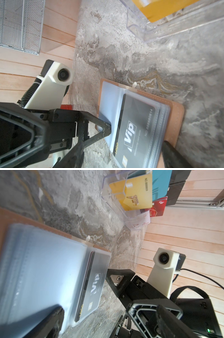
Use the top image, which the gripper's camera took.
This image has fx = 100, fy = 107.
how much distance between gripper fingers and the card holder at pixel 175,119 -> About 55 mm.
